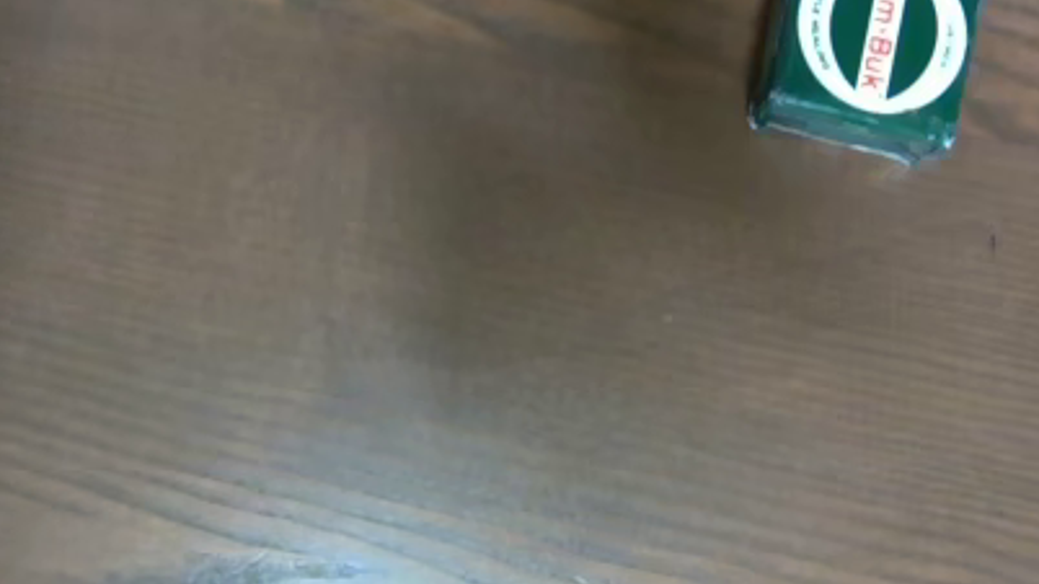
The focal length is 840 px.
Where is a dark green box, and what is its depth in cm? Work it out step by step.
Pixel: (872, 42)
Edges: (774, 18), (967, 65)
Size in the image = √((967 − 774)² + (65 − 18)²) = 199 px
Actual size ≈ 6.4 cm
Distance = focal length × actual size / size in the image = 840 × 6.4 / 199 = 27.0 cm
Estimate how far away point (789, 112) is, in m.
0.27
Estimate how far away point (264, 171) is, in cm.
28.4
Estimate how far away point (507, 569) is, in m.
0.28
